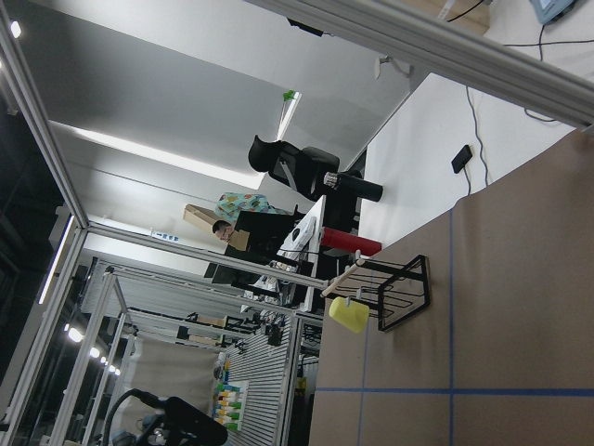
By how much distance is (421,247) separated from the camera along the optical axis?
1068mm

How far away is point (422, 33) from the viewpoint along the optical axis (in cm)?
53.4

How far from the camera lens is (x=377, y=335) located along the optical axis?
1180mm

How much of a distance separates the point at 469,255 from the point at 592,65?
1.433 feet

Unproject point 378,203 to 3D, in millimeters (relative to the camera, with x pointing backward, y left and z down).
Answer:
(-1683, -318, -72)

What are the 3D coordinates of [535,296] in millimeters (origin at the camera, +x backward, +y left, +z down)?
(-688, -383, 121)

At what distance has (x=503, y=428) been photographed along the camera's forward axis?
68.1cm

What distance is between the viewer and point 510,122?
1.03 meters

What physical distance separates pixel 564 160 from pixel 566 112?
0.364 feet

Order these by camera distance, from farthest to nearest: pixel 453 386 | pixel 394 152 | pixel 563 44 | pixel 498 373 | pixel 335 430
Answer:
pixel 394 152 → pixel 335 430 → pixel 563 44 → pixel 453 386 → pixel 498 373

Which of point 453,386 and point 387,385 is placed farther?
point 387,385

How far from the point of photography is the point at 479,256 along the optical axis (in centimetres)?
84.5

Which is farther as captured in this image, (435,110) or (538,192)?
(435,110)

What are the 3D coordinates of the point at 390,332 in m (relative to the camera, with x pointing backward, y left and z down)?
(-1.116, -0.242, 0.288)

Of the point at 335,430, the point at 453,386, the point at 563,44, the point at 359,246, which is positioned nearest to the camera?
the point at 453,386

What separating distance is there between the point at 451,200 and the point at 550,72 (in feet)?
2.09

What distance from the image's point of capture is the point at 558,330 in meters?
0.63

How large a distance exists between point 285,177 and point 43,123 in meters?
2.70

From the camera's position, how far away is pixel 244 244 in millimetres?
2447

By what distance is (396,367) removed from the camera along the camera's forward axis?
1.04 metres

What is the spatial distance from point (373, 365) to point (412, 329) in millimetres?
209

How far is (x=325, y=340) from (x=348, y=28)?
1.23m

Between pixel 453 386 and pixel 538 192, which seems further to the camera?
pixel 453 386
